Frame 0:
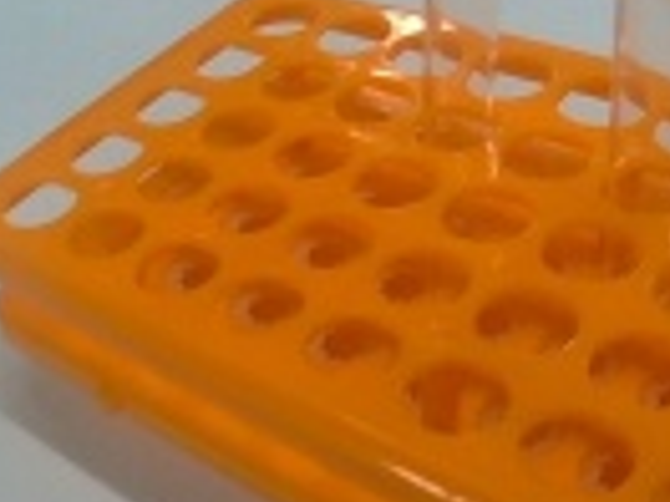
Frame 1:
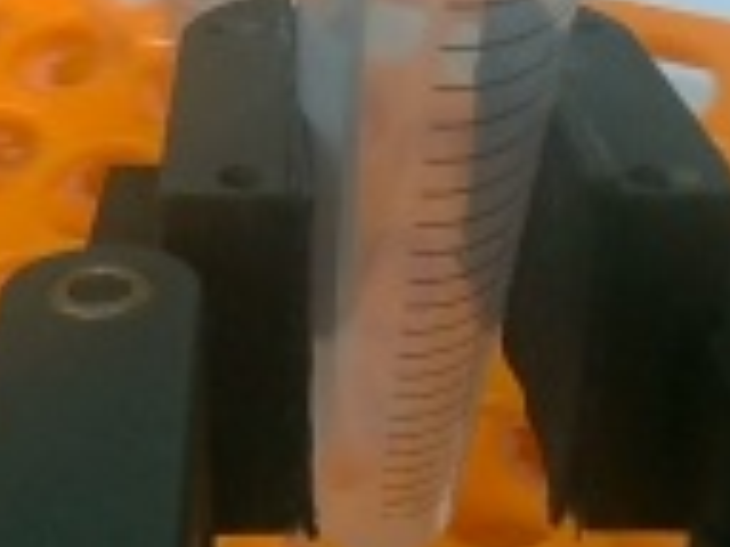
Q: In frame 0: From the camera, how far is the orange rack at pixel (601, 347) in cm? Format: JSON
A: {"estimate_cm": 20.2}
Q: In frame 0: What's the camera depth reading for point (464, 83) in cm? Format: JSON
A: {"estimate_cm": 26.1}
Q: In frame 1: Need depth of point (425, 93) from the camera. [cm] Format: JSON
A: {"estimate_cm": 7.6}
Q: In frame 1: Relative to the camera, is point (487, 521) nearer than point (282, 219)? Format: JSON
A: {"estimate": false}
